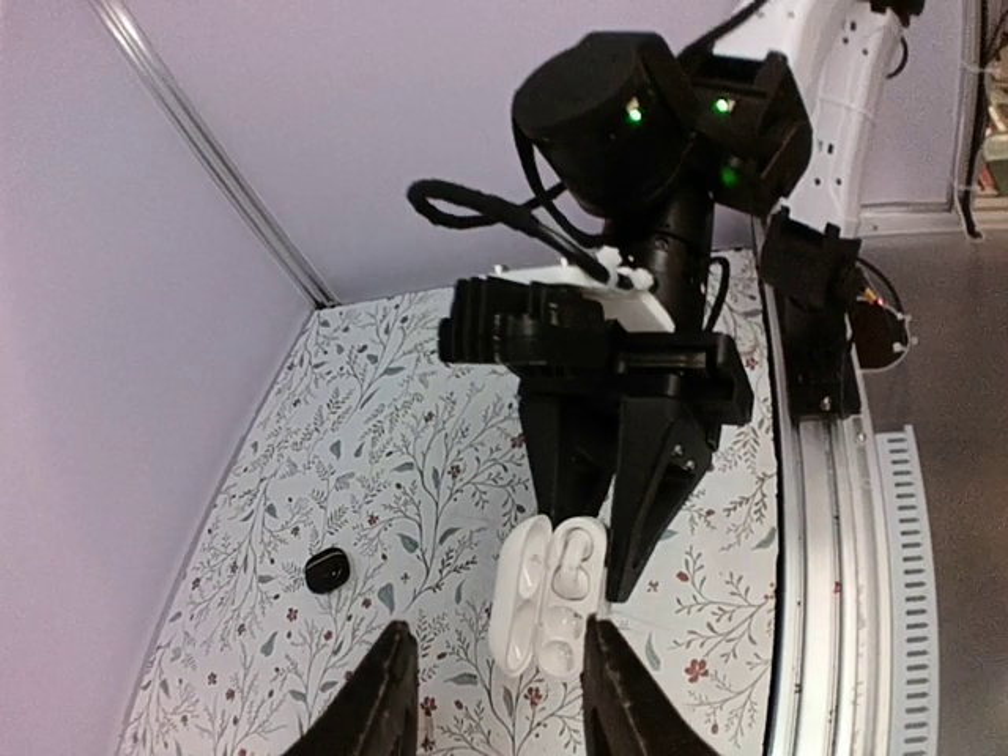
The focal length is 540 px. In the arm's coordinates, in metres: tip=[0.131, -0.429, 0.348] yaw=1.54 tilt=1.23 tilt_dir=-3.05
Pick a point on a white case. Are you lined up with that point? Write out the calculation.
White case: pixel (537, 622)
Going straight down, the gripper lands at: (652, 737)
Error right in the image ≈ -0.019 m
Error up in the image ≈ 0.033 m
Image right, in the arm's axes = (cos(yaw), sin(yaw)) = (cos(1.54), sin(1.54)) = (0.031, 1.000)
Image up, in the arm's axes = (-sin(yaw), cos(yaw)) = (-1.000, 0.031)
Move = error right × image right + error up × image up = -0.019 × (0.031, 1.000) + 0.033 × (-1.000, 0.031) = (-0.034, -0.018) m
New position = tip + move = (0.131, -0.429) + (-0.034, -0.018) = (0.097, -0.447) m
Length of the move = √((-0.034)² + (-0.018)²) = 0.038 m
Lined up (within 0.02 m)? 0.038 ≥ 0.02, so no
